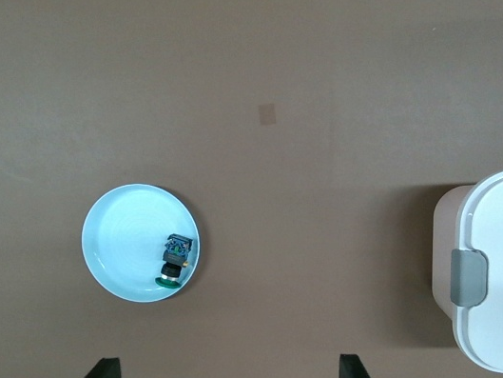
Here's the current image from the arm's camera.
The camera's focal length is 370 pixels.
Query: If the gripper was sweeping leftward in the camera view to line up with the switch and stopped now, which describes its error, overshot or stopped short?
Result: Stopped short
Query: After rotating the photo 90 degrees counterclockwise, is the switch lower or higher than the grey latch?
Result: Lower
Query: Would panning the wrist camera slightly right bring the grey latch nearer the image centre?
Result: Yes
